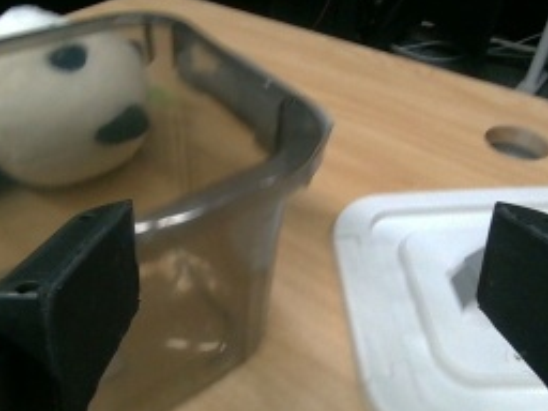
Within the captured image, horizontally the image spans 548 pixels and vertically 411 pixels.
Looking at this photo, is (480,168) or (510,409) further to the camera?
(480,168)

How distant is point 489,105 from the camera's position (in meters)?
0.42

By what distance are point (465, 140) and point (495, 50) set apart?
1783mm

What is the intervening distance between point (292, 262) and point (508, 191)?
0.508 ft

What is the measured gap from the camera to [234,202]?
0.470 feet

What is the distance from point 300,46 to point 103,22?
12.70 inches

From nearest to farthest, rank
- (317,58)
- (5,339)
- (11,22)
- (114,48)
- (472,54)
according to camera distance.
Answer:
(5,339) < (114,48) < (11,22) < (317,58) < (472,54)

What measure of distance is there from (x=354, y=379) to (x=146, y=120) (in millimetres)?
172

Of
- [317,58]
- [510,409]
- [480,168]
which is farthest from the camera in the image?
[317,58]

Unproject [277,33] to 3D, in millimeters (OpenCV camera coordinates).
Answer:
(4, -203, 549)

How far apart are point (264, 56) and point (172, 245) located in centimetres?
40.0

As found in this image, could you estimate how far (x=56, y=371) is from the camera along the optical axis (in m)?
0.06

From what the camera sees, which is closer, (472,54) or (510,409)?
(510,409)

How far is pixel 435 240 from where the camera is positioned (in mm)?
286

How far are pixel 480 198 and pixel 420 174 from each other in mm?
51

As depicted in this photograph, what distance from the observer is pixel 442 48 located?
199.5 cm

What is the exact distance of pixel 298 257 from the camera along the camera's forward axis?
0.934 feet

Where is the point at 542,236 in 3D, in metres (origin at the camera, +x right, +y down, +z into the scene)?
(0.047, 0.006, 0.083)

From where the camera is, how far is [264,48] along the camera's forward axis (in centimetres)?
51.8

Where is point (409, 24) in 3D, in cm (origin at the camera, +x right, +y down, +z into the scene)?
(60.1, -80.1, 207.5)

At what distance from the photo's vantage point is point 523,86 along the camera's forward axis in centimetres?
166.4

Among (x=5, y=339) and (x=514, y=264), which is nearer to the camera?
(x=5, y=339)

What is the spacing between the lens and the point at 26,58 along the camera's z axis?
221 millimetres
